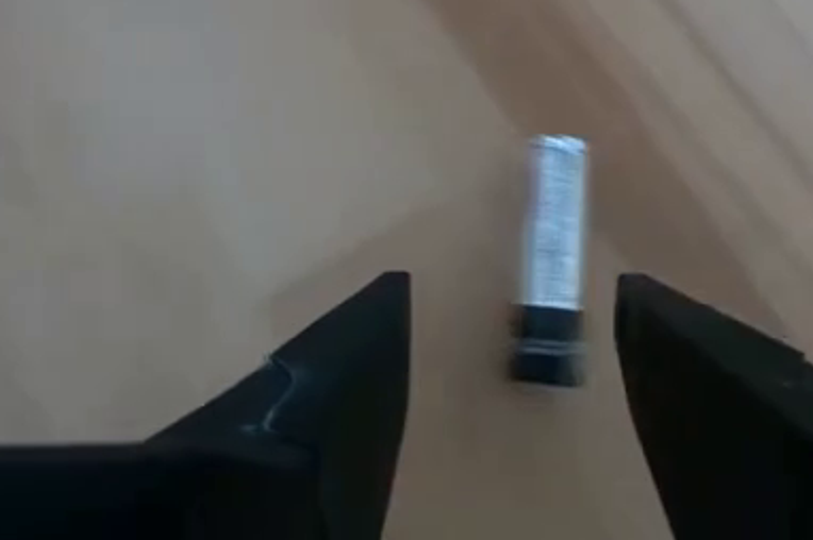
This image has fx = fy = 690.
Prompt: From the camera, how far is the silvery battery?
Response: about 13.8 cm

